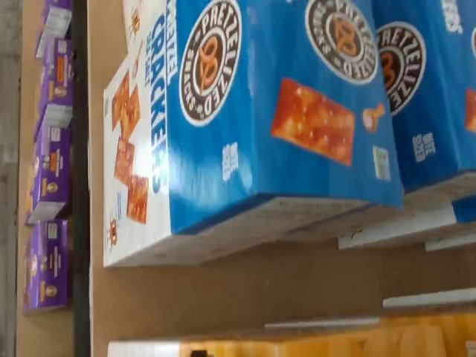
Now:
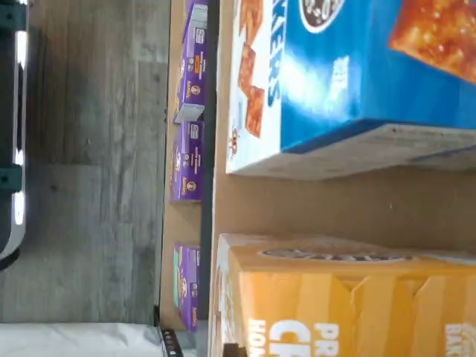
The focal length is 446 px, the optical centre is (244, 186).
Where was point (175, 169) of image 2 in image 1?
[31, 275]
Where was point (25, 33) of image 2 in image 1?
out of view
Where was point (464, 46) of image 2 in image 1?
[328, 133]
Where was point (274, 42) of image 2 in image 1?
[155, 134]
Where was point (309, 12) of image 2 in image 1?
[190, 108]
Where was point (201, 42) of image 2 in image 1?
[57, 139]
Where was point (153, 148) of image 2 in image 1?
[1, 254]
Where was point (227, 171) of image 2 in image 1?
[105, 265]
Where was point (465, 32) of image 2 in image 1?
[326, 122]
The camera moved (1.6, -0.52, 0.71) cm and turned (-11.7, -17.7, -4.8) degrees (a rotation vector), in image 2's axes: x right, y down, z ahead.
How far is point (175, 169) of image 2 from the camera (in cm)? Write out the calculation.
Match in image 1: (31, 275)
Lens distortion: small
With the camera's turn undone = (31, 275) rotated by (11.7, 17.7, 4.8) degrees = (183, 168)
Disparity in x = 183 − 175 = 8 px, too small to triangulate
Depth by eye ≈ 84.8 cm
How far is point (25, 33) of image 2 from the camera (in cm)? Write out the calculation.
Match in image 1: out of view, so can't triangulate
Depth by eye ≈ 67.6 cm
